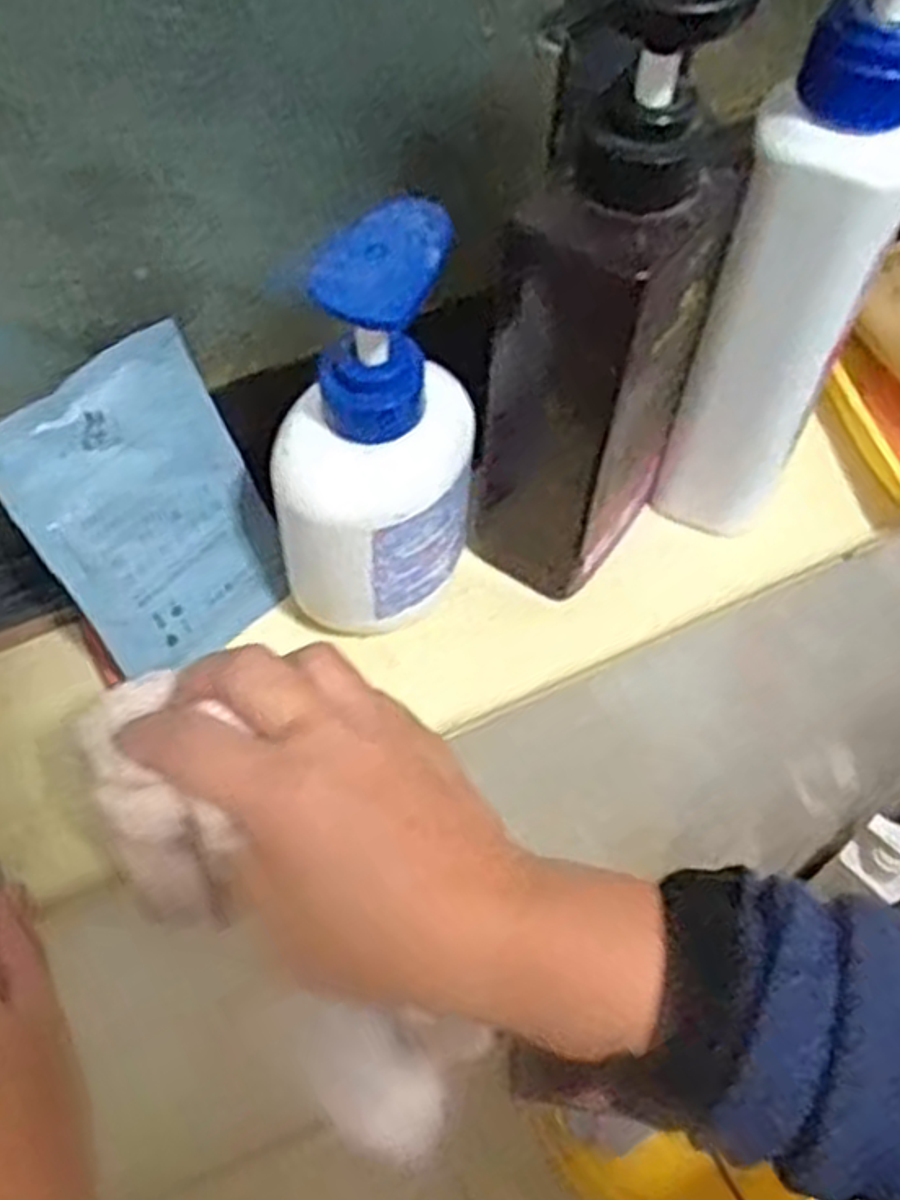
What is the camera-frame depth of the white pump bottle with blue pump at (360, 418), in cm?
39.3
